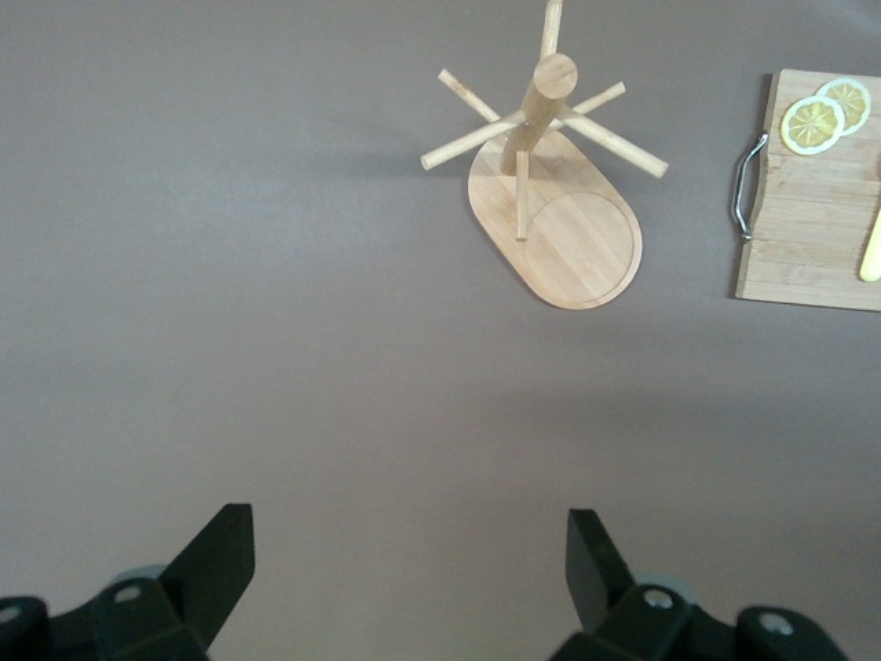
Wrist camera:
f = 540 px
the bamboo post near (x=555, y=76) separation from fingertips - 25.8 cm
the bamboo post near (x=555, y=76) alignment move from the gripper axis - 7.2 cm to the right, 19.6 cm up
